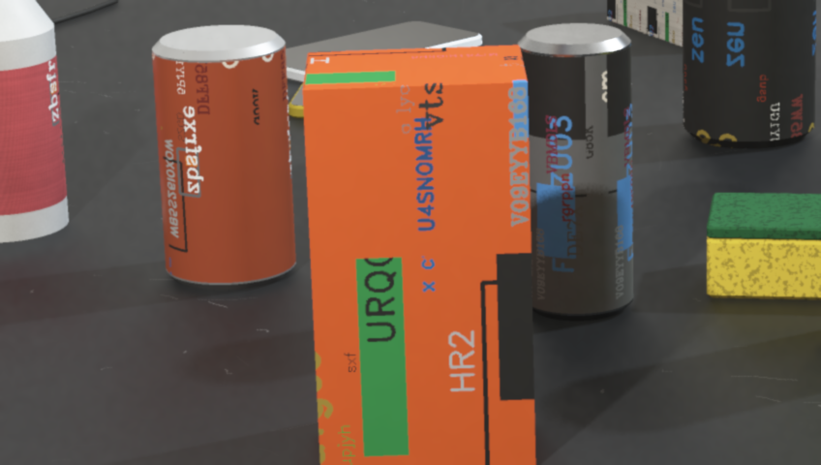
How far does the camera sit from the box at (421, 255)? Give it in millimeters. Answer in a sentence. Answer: The camera is separated from the box at (421, 255) by 1023 millimeters.
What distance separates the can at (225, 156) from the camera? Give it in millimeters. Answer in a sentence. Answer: From the lens, the can at (225, 156) is about 1264 millimeters away.
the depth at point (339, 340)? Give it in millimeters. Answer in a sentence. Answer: Along the camera's viewing axis, point (339, 340) is 1033 millimeters out.
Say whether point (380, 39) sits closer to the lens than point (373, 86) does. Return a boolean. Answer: false
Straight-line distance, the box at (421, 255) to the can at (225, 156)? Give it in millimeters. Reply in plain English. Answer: Straight-line distance, the box at (421, 255) to the can at (225, 156): 263 millimeters.
